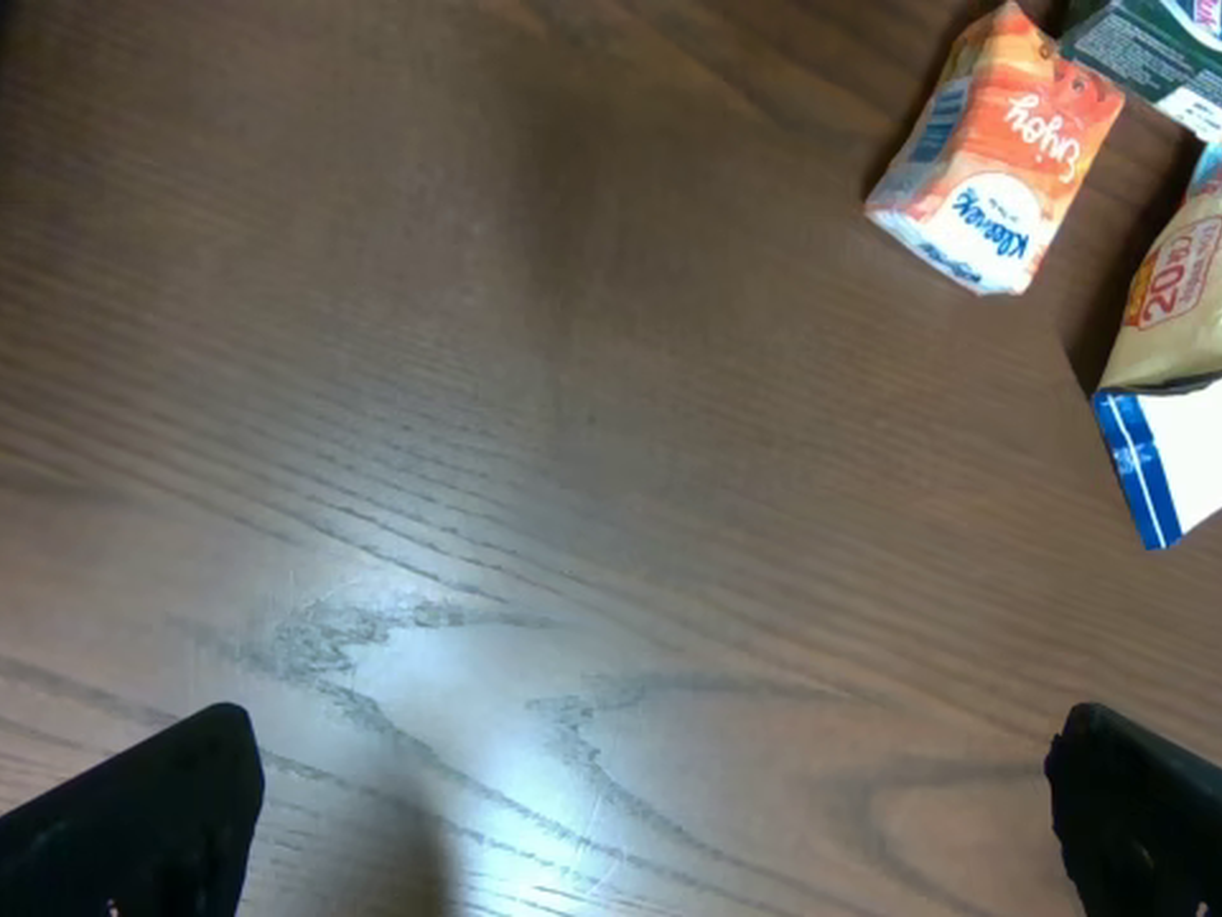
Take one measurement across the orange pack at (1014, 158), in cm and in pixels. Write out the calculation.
Actual span ≈ 5.3 cm
Edges: (927, 109), (1076, 193)
Span in the image = sqrt((1076 - 927)^2 + (193 - 109)^2) = 171 px
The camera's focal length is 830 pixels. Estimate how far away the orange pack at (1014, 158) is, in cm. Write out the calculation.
Distance = focal length * actual span / span in the image = 830 * 5.3 / 171 = 25.7 cm
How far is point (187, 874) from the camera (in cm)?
8.2
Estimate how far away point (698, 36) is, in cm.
26.2
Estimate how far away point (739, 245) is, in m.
0.27
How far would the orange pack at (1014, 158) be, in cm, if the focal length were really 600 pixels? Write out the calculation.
Distance = focal length * actual span / span in the image = 600 * 5.3 / 171 = 18.6 cm
